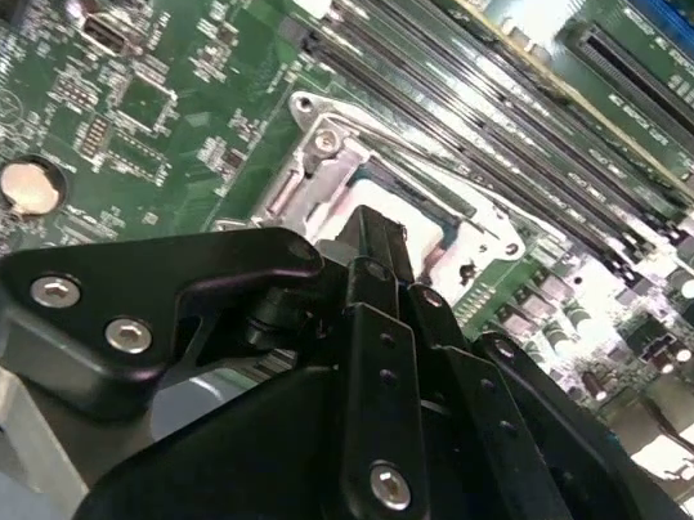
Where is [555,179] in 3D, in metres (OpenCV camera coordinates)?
(0.075, -0.029, 0.185)

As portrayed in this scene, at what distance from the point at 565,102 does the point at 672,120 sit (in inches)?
1.36

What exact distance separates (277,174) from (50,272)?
0.381 ft

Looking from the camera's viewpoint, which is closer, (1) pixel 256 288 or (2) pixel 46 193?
(1) pixel 256 288

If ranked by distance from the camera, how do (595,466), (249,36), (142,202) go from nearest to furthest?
(595,466) < (249,36) < (142,202)

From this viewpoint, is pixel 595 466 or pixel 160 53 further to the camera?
pixel 160 53

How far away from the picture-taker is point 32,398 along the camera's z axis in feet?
0.215

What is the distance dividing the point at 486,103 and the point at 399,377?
4.75 inches

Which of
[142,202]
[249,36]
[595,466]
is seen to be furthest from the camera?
[142,202]

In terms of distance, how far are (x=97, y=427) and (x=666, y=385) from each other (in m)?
0.235

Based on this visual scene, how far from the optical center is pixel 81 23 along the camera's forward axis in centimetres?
14.9

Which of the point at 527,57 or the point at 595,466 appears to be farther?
the point at 527,57

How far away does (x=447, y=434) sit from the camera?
0.287ft

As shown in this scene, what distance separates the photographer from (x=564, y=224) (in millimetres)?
194

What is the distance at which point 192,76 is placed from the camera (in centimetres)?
17.0

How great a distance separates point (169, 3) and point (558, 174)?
0.144m

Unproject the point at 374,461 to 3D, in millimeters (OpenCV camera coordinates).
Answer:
(3, 26, 66)

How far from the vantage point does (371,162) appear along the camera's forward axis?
17.9 centimetres

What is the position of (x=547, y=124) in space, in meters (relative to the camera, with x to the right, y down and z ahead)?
(0.069, -0.047, 0.176)

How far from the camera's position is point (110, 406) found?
2.63 inches

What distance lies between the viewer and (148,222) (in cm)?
19.4

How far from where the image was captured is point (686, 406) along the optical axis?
21.0 centimetres

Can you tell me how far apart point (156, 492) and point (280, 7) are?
0.149 meters
